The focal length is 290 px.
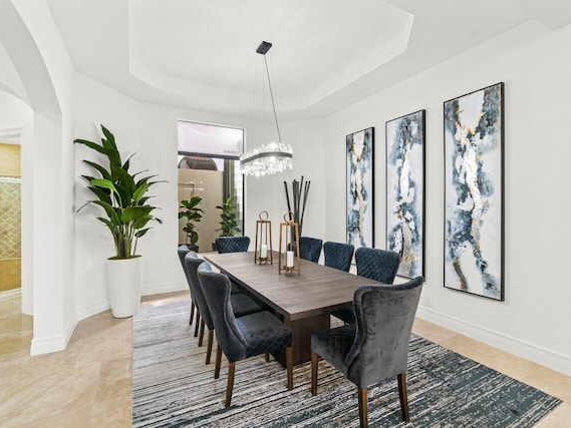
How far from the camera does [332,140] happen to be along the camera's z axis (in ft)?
16.7

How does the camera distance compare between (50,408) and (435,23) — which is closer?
(50,408)

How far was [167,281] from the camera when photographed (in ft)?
15.3

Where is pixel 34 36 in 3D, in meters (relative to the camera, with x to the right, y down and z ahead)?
(-1.77, -1.25, 2.03)

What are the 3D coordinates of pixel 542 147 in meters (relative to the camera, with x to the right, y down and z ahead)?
(2.20, -0.57, 2.58)

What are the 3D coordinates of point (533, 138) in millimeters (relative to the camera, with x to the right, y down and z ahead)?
(2167, -659, 2628)

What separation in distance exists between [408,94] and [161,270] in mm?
4328

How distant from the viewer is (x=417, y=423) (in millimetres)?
1823

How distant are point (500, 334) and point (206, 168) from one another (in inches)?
183

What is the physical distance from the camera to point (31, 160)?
375 centimetres

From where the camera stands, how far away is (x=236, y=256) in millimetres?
3641

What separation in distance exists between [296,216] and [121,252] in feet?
9.03

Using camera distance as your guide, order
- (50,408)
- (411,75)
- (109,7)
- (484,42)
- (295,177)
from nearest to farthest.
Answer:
(50,408)
(109,7)
(484,42)
(411,75)
(295,177)

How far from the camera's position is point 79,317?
3.44 m

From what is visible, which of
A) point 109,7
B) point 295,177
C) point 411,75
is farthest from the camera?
point 295,177

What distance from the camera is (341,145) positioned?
4.88 meters

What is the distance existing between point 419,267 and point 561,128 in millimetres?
1838

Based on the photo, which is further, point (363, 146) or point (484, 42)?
point (363, 146)

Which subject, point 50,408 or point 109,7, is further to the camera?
point 109,7

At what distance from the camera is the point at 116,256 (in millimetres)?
3665

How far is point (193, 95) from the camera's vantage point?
4407 mm

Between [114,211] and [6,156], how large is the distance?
2721mm

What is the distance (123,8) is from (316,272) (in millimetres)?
2812
